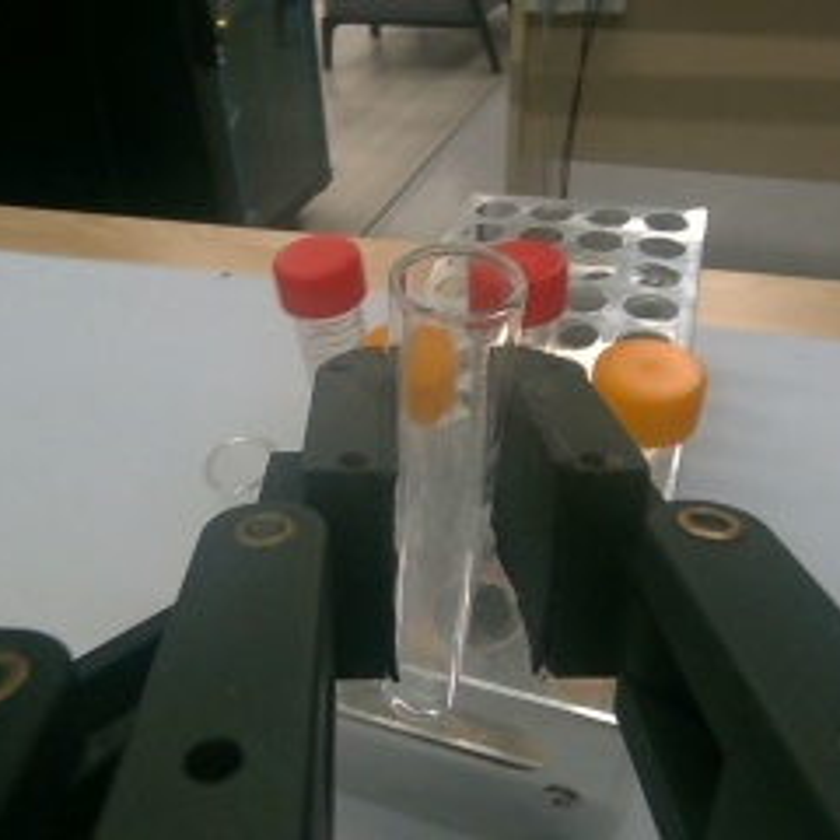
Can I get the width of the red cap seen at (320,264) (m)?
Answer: 0.020m
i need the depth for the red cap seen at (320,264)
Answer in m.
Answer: 0.173m
